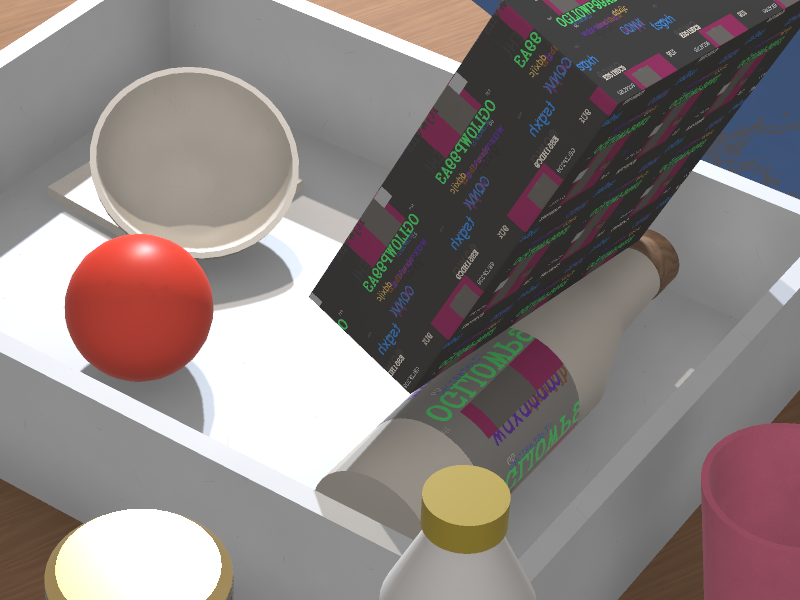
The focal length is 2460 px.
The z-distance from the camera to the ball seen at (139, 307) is 107.8 cm.
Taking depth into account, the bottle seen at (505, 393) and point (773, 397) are 14.3 cm apart.
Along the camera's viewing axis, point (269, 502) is 96.9 cm out.
